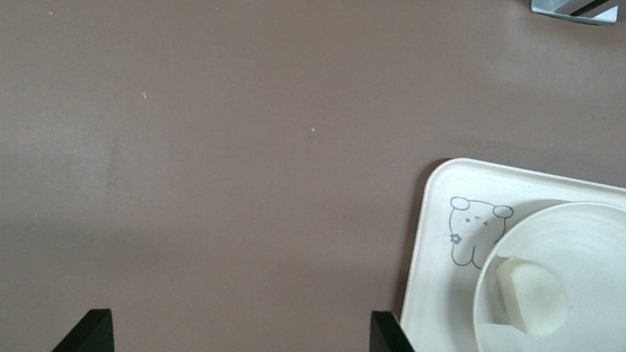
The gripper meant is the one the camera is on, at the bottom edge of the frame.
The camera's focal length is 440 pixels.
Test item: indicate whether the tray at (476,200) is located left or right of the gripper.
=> Right.
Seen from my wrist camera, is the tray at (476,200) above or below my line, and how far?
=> Up by 1.4 cm.
